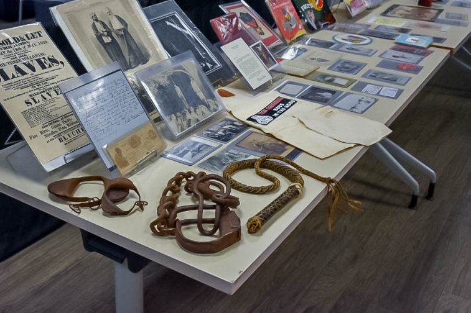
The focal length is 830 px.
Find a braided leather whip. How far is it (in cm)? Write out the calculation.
Position in the image: (290, 190)
Opposite edges: (223, 175), (361, 202)
Span in pixels = √((361 − 223)² + (202 − 175)²) = 141 px
True span ≈ 36.4 cm
Depth = focal length × true span / span in pixels = 830 × 36.4 / 141 = 214.3 cm
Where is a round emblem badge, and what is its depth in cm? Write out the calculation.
Position in the image: (352, 39)
Opposite edges: (333, 37), (371, 40)
Span in pixels = √((371 − 333)² + (40 − 37)²) = 38 px
True span ≈ 15.4 cm
Depth = focal length × true span / span in pixels = 830 × 15.4 / 38 = 336.4 cm
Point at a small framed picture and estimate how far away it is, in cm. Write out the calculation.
Position in the image: (262, 145)
Opposite edges: (236, 141), (297, 149)
Span in pixels = √((297 − 236)² + (149 − 141)²) = 62 px
True span ≈ 17.4 cm
Depth = focal length × true span / span in pixels = 830 × 17.4 / 62 = 232.9 cm
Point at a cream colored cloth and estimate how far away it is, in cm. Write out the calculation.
Position in the image: (309, 124)
Opposite edges: (224, 104), (382, 138)
Span in pixels = √((382 − 224)² + (138 − 104)²) = 162 px
True span ≈ 47.2 cm
Depth = focal length × true span / span in pixels = 830 × 47.2 / 162 = 241.8 cm
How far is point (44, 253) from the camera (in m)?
3.202
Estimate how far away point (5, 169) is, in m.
2.245
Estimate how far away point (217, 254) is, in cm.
191.0
